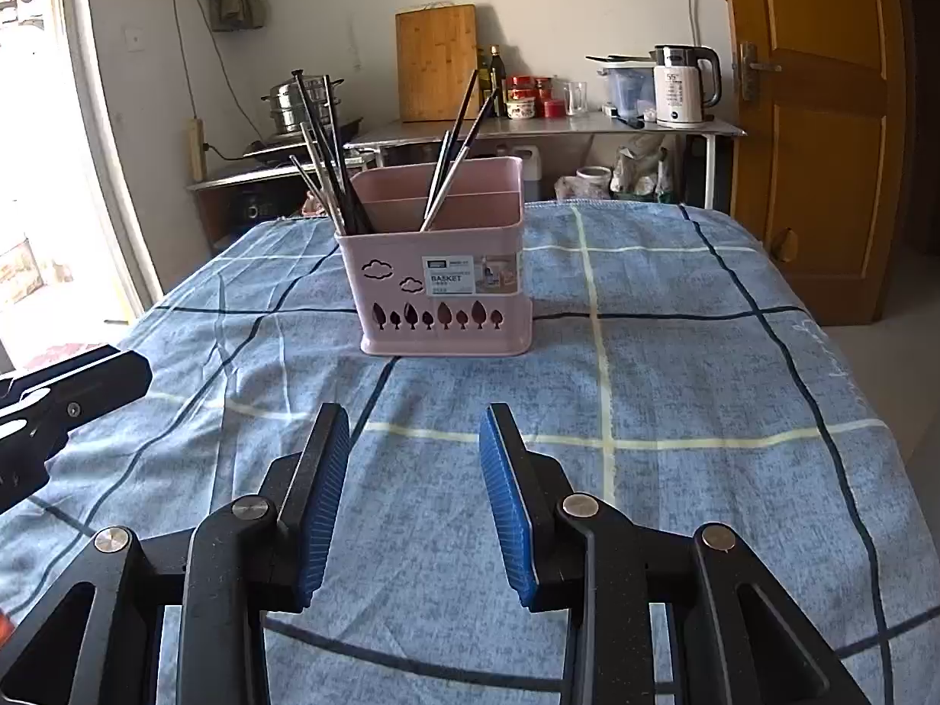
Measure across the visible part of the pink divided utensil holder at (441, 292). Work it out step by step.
True span ≈ 13.9 cm
Opposite edges: (345, 267), (521, 255)
Span in the image = √((521 - 345)² + (267 - 255)²) = 176 px
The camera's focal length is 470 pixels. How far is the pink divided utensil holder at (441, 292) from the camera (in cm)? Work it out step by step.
Depth = focal length × true span / span in the image = 470 × 13.9 / 176 = 37.1 cm
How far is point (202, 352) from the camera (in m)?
0.449
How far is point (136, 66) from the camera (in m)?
1.262
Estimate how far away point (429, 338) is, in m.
0.391
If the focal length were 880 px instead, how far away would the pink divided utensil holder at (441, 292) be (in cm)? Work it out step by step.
Depth = focal length × true span / span in the image = 880 × 13.9 / 176 = 69.5 cm
